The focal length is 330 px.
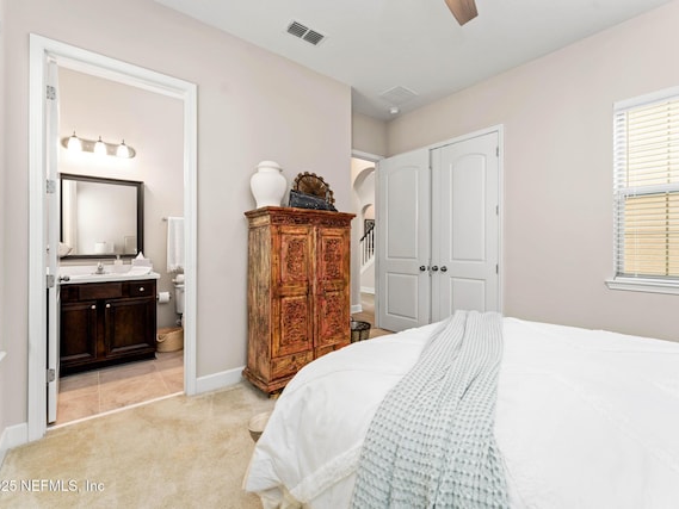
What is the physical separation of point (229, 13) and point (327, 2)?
76 cm

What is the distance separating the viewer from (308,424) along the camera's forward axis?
1.06 meters

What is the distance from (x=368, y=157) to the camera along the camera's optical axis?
439 cm

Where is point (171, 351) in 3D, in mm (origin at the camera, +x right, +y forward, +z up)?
(-1826, 3670, -1056)

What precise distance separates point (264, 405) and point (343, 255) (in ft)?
4.37

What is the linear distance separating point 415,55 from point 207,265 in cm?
262

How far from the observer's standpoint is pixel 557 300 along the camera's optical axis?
2.84 meters

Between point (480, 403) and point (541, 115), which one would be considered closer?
point (480, 403)

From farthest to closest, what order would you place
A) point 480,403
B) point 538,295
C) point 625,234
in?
point 538,295
point 625,234
point 480,403

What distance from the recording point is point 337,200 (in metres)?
3.50

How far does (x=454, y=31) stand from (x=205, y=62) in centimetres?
202

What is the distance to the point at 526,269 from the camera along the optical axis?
10.0ft

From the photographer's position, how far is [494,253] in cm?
327

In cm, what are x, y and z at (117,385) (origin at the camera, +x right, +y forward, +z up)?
(-181, 278, -108)

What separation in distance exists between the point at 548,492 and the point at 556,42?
3420 mm

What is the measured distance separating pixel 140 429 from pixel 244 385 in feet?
2.61

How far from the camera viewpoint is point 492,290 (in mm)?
3288

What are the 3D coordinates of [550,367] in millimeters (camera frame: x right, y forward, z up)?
(751, 1127, -402)

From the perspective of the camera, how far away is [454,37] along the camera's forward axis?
8.89 feet

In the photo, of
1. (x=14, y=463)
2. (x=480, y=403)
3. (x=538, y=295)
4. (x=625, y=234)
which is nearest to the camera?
(x=480, y=403)

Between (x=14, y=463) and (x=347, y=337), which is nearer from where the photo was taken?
(x=14, y=463)

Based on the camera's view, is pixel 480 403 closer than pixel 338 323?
Yes

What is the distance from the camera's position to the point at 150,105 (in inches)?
157
